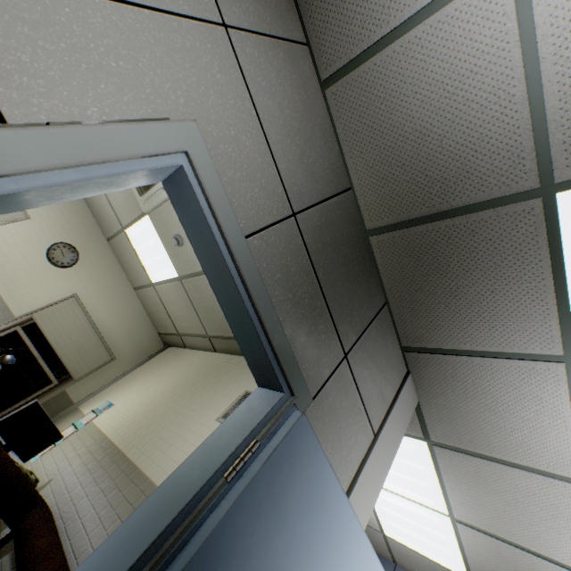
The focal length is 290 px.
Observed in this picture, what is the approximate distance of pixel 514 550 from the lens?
8.34 ft

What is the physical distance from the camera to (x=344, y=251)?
1.89 m

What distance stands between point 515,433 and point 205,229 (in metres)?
2.53

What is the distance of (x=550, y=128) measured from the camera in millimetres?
1312

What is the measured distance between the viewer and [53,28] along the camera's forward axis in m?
0.85

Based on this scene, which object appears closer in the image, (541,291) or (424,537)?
(541,291)

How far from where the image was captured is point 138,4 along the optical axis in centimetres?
105

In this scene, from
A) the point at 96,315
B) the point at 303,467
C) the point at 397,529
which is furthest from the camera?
the point at 96,315

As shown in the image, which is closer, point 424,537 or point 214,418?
point 214,418

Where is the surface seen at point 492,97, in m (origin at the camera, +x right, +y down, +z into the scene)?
(1.00, -0.91, 1.39)

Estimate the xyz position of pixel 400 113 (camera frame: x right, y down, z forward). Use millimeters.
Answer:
(661, -990, 1646)

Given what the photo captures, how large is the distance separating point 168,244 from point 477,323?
3.66 metres

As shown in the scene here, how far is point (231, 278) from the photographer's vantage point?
48.6 inches

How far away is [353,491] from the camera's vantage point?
167 centimetres

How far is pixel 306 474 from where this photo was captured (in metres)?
1.27

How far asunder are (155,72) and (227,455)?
1.50 metres

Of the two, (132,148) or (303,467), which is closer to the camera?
(132,148)

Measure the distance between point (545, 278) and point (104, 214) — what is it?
569 centimetres

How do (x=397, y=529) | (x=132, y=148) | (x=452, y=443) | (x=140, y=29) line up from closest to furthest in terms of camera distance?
(x=132, y=148), (x=140, y=29), (x=452, y=443), (x=397, y=529)

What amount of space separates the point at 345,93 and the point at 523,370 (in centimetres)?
210

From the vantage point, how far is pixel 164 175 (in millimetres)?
1155

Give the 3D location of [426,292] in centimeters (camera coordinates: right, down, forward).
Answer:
(99, 5, 201)

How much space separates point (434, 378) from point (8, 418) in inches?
152
